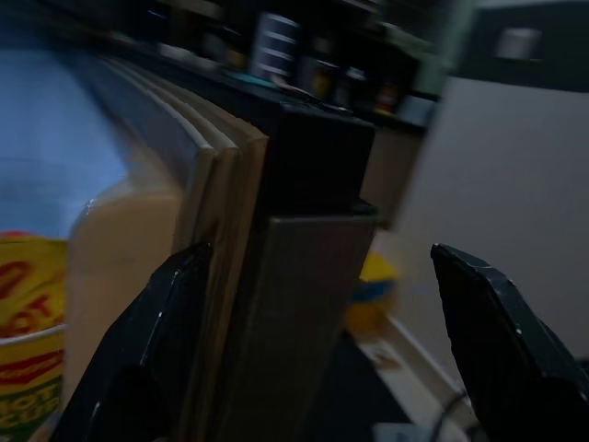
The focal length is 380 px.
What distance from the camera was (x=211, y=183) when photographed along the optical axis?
0.104 m

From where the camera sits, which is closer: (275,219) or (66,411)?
(66,411)

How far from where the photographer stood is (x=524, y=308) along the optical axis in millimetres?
76

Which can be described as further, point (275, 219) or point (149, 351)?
point (275, 219)

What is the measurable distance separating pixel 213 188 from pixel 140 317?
0.043m

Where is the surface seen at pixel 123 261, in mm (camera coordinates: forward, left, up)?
(111, 52, -13)

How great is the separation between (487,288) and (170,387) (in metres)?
0.070

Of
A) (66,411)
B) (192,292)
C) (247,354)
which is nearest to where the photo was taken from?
(66,411)

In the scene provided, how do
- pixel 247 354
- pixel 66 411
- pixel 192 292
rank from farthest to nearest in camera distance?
1. pixel 247 354
2. pixel 192 292
3. pixel 66 411

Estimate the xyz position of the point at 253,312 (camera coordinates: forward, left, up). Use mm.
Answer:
(122, 15, -31)

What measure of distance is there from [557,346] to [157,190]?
0.105 m

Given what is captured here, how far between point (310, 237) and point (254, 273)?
0.073ft

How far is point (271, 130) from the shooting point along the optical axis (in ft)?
0.360

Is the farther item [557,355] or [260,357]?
[260,357]

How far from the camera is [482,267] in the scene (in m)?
0.088

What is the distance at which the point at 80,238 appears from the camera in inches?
4.30

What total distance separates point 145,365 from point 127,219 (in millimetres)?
56

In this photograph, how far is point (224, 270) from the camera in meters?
0.114

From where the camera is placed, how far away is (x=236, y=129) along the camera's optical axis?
0.388 ft

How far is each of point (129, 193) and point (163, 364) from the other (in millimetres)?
57

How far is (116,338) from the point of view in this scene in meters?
0.069

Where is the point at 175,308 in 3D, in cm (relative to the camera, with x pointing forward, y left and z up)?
(7.8, 2.6, -1.9)

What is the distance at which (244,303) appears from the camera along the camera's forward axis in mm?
119
